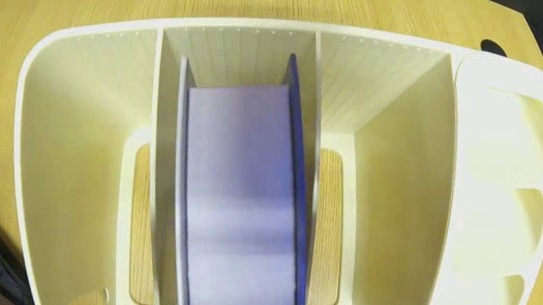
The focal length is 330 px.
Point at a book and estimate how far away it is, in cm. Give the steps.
Location: (243, 255)
Edge pixels: (178, 271), (308, 269)
Apparent size = √((308 - 178)² + (271 - 269)²) = 130 px
True size ≈ 3.8 cm
Distance = focal length × true size / apparent size = 330 × 3.8 / 130 = 9.6 cm
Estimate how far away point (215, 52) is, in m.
0.174
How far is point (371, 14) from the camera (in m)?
0.348
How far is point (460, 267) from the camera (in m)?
0.159
